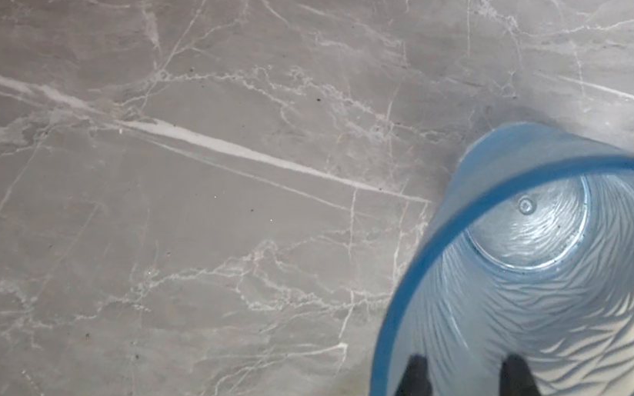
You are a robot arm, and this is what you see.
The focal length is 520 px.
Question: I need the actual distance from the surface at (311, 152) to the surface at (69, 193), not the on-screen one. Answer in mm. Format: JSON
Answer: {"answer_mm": 103}

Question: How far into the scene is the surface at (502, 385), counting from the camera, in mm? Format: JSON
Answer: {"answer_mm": 88}

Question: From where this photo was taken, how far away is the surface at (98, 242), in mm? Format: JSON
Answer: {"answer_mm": 265}

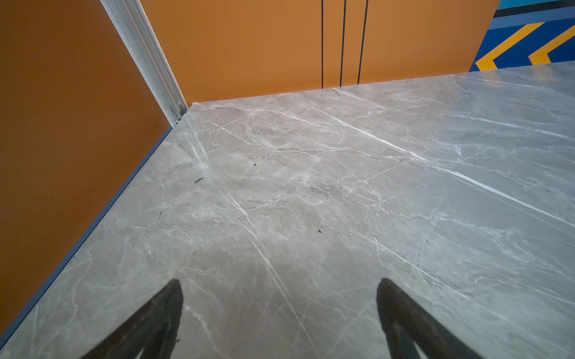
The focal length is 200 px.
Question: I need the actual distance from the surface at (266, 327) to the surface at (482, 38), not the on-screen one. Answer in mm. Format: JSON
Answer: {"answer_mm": 532}

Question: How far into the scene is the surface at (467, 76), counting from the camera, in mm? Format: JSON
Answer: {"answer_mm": 351}

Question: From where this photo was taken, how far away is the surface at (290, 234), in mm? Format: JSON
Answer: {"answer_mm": 199}

